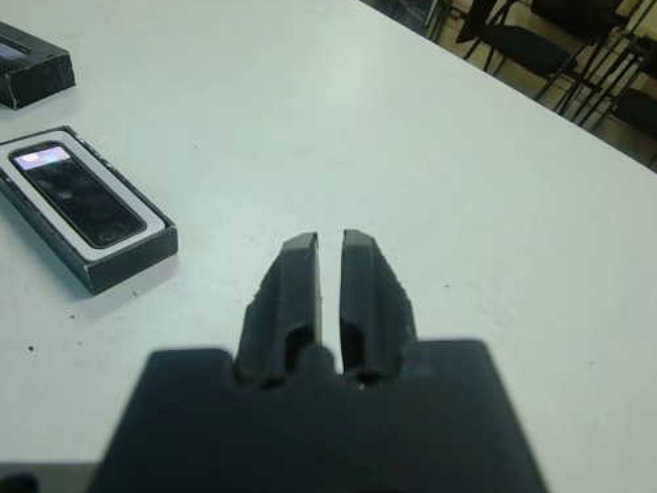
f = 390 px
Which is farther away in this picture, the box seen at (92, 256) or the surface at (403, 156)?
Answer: the surface at (403, 156)
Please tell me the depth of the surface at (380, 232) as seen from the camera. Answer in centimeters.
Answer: 27.8 cm
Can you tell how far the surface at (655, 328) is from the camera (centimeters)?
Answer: 28.5 cm
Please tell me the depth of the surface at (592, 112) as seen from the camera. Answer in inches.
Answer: 83.0 in
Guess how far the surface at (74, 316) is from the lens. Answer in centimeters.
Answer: 18.4 cm
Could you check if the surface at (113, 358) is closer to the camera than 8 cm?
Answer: no
